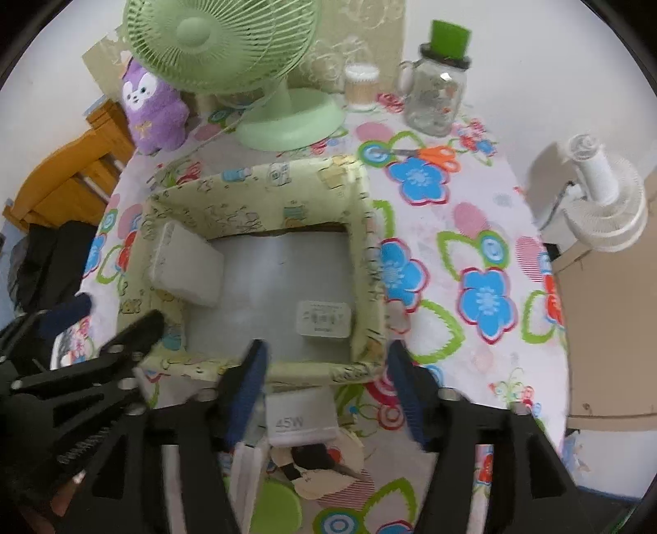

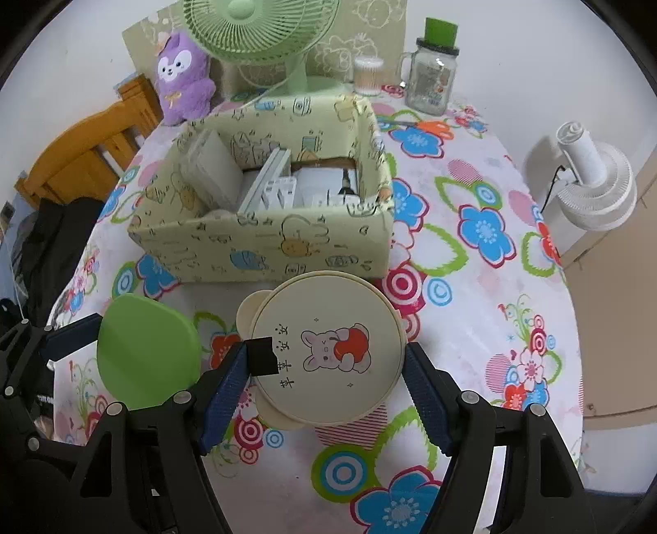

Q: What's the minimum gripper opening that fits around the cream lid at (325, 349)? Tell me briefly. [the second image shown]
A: Roughly 6.1 cm.
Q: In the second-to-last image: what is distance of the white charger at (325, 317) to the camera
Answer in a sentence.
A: Its depth is about 18.6 cm.
